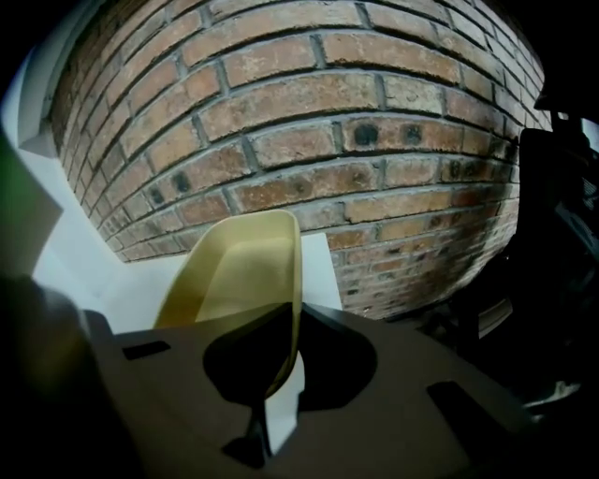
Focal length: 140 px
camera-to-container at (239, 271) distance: 159 mm
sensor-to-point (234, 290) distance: 148 mm
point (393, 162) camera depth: 173 mm
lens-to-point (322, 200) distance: 217 mm
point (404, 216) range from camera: 234 mm
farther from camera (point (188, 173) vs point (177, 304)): point (188, 173)
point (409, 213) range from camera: 229 mm
